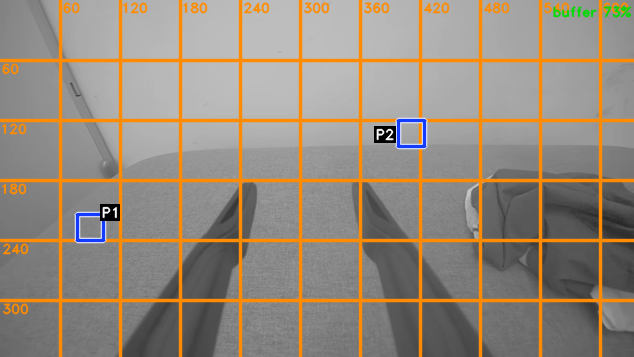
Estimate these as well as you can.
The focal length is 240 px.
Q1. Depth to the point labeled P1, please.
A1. 29.5cm

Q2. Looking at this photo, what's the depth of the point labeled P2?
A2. 64.9cm

